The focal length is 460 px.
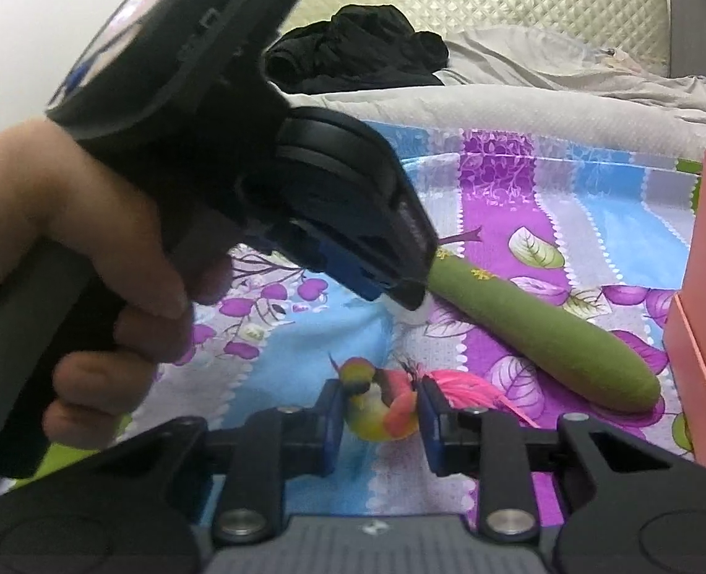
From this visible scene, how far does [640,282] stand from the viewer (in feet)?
0.928

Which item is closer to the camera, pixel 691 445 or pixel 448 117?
pixel 691 445

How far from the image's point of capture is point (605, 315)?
0.838 feet

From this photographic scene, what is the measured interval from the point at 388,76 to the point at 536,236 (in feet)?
1.951

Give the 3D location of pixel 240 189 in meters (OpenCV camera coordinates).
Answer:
(-0.033, -0.028, 0.128)

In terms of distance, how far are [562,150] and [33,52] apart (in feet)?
5.457

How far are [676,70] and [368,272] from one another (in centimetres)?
203.5

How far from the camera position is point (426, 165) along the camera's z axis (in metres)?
0.455

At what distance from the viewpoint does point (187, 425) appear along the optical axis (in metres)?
0.092

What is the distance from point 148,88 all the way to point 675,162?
55.1 centimetres

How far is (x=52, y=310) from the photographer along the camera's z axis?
10.1 cm

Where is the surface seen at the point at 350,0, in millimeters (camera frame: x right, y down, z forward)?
(-23, -1143, 1584)

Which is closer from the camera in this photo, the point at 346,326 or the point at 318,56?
the point at 346,326

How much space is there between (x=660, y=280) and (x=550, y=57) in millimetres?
755

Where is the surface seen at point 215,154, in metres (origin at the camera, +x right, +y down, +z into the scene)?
(-0.036, -0.035, 0.114)

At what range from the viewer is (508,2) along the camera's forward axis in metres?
1.456

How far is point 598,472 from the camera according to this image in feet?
0.228

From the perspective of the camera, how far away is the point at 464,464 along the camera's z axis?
10.3 centimetres

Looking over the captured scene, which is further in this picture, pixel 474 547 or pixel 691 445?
pixel 691 445

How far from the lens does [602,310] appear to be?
0.260 metres

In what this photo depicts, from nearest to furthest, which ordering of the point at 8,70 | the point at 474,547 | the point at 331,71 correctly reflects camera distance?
the point at 474,547 → the point at 331,71 → the point at 8,70

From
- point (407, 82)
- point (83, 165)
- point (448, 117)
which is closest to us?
point (83, 165)

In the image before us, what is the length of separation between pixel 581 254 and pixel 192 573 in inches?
13.81
